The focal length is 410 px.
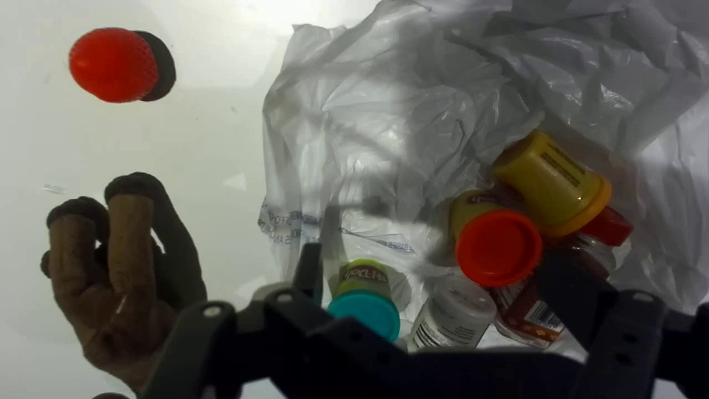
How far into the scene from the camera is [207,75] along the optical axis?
0.869 feet

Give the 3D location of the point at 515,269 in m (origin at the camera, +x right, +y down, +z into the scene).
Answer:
(0.098, 0.041, 0.250)

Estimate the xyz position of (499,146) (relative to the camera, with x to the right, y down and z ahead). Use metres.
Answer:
(0.090, -0.035, 0.256)

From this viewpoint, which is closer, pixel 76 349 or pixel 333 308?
pixel 333 308

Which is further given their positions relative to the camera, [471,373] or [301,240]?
[301,240]

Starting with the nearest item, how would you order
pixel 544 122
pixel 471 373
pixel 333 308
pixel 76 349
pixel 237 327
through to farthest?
pixel 471 373 < pixel 237 327 < pixel 544 122 < pixel 333 308 < pixel 76 349

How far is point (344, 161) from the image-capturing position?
0.272 meters

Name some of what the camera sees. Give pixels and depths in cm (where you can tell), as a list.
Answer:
- clear jar (457, 316)
- teal-lidded tub (365, 311): 27.0 cm
- yellow tub (551, 182): 24.2 cm
- orange-lidded tub (499, 246): 24.5 cm
- red-brown bottle (528, 316): 27.7 cm

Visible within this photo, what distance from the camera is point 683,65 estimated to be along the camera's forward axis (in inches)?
8.04

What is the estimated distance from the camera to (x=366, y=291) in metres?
0.267

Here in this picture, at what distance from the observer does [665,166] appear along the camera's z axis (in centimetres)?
23.7

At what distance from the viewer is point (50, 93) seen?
0.898ft

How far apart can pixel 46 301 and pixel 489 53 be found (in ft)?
1.306

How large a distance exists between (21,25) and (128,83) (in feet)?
0.308

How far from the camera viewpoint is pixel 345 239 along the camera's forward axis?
0.997 feet

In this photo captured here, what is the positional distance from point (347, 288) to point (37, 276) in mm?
265

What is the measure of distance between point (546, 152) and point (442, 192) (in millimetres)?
71

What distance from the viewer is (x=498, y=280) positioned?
0.253 meters
